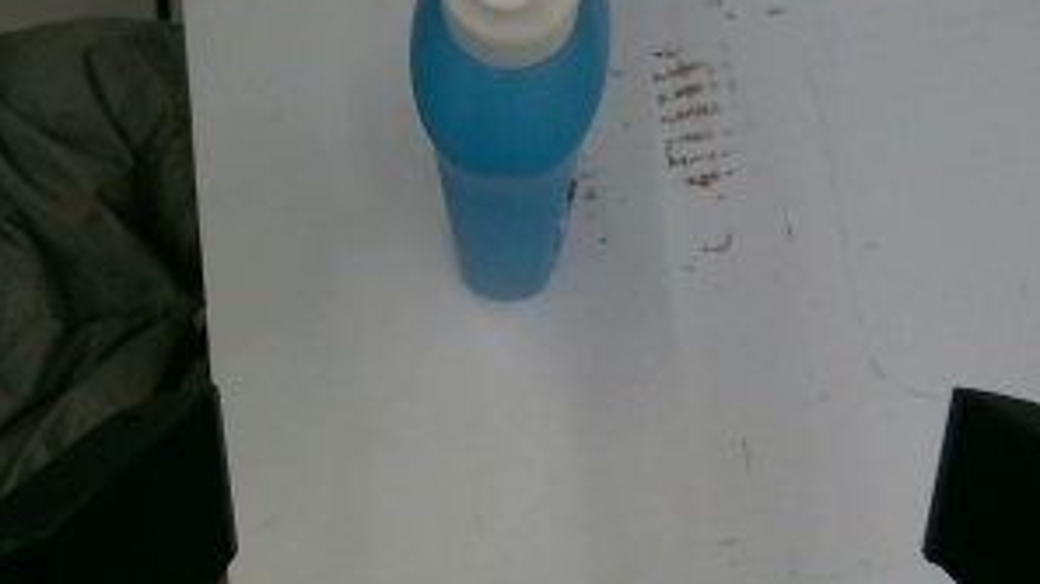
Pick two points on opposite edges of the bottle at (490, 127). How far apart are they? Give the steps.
Real size ~ 4.3 cm
Edge pixels: (425, 127), (590, 127)
Apparent size = 590 - 425 = 165 px
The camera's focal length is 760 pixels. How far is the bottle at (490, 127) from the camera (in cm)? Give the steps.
Depth = focal length * real size / apparent size = 760 * 4.3 / 165 = 19.8 cm
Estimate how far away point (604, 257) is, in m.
0.357
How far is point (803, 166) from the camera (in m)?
0.363
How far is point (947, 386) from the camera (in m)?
0.350
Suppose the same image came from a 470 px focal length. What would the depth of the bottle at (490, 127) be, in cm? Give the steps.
Depth = focal length * real size / apparent size = 470 * 4.3 / 165 = 12.2 cm
